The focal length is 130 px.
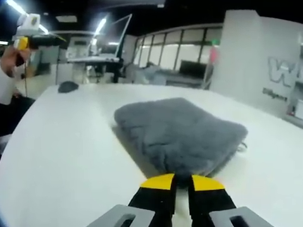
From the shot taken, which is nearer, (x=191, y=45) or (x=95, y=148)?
(x=95, y=148)

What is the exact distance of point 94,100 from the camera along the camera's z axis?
1.295 ft

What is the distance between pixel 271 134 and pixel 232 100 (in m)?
0.543

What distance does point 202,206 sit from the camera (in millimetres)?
59

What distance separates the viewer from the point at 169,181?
0.091 meters

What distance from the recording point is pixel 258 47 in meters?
1.820

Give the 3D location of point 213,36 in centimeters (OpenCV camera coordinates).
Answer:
(167.3, -221.8, 308.0)

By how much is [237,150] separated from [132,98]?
37.3cm

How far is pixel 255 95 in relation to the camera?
2.066 metres

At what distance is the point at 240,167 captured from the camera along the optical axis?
0.578ft

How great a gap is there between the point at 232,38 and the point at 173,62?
2.355 m

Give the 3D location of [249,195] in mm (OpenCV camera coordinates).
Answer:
(122, 112, 117)

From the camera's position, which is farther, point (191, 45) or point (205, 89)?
point (191, 45)

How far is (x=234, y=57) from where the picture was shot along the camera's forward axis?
228.6cm

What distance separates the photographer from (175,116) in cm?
23.0

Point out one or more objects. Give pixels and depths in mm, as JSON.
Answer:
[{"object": "towel", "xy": [179, 133], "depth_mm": 182}]

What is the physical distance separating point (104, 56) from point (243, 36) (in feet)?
9.284

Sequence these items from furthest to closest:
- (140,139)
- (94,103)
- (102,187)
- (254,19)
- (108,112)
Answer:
(254,19) → (94,103) → (108,112) → (140,139) → (102,187)
